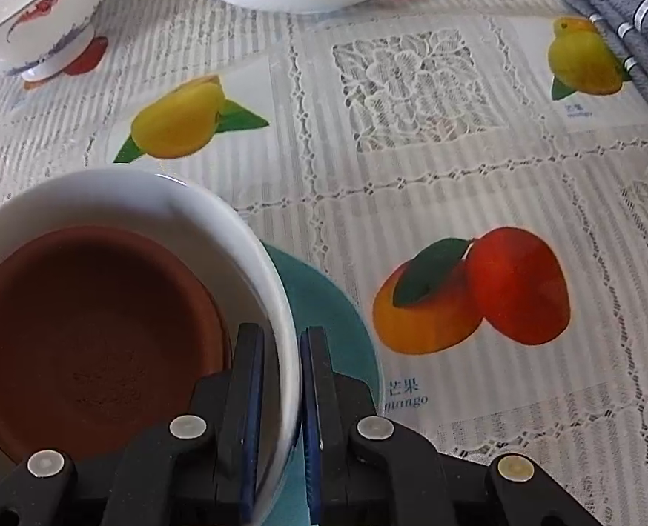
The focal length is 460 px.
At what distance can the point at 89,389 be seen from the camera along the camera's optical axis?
4.39 inches

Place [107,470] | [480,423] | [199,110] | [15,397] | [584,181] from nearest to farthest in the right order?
1. [107,470]
2. [15,397]
3. [480,423]
4. [584,181]
5. [199,110]

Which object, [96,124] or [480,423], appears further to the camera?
[96,124]

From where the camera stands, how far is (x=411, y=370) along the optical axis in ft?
0.559

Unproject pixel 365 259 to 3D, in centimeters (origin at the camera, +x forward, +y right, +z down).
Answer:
(19.2, 1.8, -0.1)

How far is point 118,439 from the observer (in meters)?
0.107

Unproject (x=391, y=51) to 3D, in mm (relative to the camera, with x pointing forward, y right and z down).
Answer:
(240, 40, -120)

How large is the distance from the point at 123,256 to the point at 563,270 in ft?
0.556

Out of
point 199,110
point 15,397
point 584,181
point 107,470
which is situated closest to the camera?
point 107,470

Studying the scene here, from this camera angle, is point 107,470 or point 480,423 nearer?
point 107,470

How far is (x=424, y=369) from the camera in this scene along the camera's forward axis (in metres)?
0.170

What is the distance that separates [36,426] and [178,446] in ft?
0.191

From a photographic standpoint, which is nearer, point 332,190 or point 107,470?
point 107,470

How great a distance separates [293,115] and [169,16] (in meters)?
0.167

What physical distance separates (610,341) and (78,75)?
36.7 cm

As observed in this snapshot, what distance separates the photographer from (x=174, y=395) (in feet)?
0.369

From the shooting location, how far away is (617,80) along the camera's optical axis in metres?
0.219

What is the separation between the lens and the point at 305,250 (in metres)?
0.198

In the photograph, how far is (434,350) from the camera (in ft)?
0.566

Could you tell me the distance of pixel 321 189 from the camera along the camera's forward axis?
210mm

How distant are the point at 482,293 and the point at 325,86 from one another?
0.452 ft

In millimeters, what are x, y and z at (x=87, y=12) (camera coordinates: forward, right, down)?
(261, -168, -179)

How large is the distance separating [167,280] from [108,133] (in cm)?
17.0
